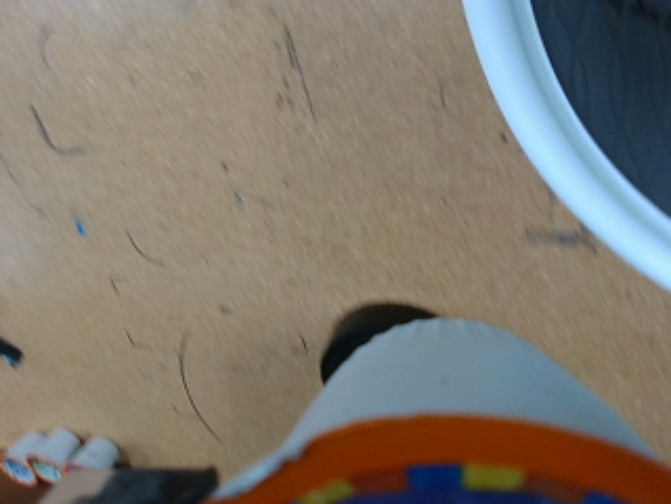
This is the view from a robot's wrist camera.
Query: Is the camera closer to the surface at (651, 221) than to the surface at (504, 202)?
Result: yes
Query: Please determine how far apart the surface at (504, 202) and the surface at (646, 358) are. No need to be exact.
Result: ~156 millimetres
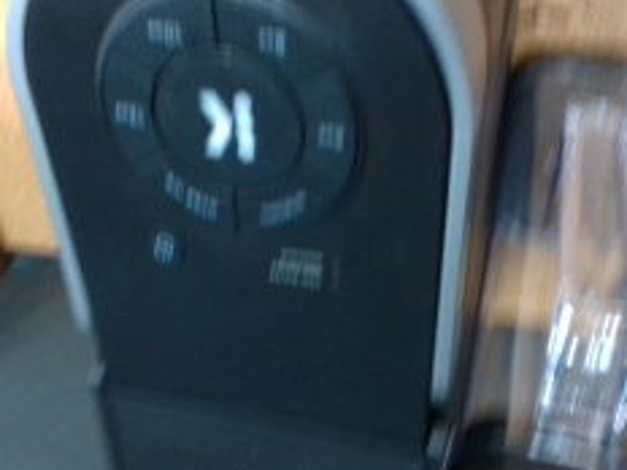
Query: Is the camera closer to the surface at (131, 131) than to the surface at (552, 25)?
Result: yes
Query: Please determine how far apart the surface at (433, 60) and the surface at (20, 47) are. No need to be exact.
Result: ~103 millimetres
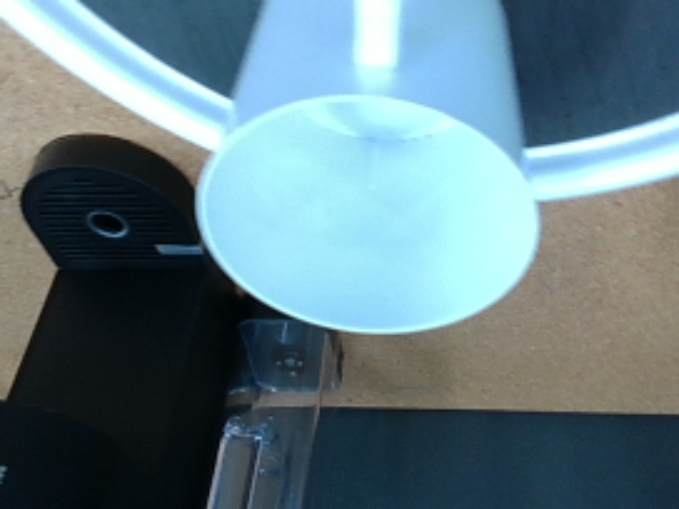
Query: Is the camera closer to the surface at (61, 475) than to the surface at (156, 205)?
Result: yes
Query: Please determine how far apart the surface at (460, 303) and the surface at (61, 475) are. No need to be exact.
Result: ~283 millimetres
